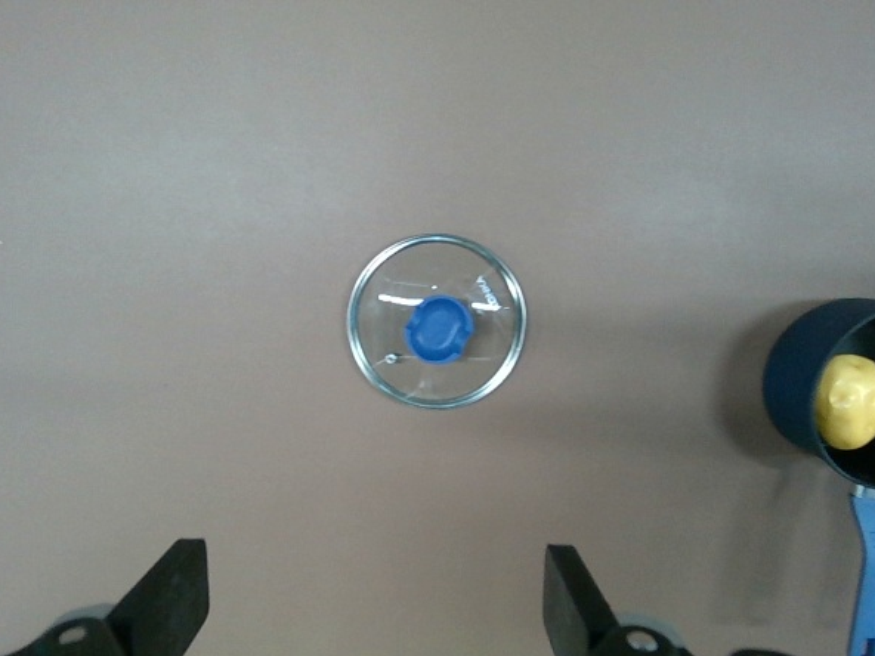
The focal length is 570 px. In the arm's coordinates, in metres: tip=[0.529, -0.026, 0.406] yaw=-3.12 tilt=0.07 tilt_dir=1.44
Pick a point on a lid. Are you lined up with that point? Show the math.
Lid: pixel (438, 319)
Spot straight below the gripper: (406, 359)
Error right in the image ~ 0.030 m
Error up in the image ~ 0.043 m
Image right, in the arm's axes = (cos(yaw), sin(yaw)) = (cos(-3.12), sin(-3.12)) = (-1.000, -0.022)
Image up, in the arm's axes = (-sin(yaw), cos(yaw)) = (0.022, -1.000)
Move = error right * image right + error up * image up = 0.030 * (-1.000, -0.022) + 0.043 * (0.022, -1.000) = (-0.029, -0.044) m
New position = tip + move = (0.529, -0.026) + (-0.029, -0.044) = (0.500, -0.070) m
Length of the move = sqrt((-0.029)**2 + (-0.044)**2) = 0.053 m
Lined up (within 0.02 m)? 0.053 >= 0.02, so no
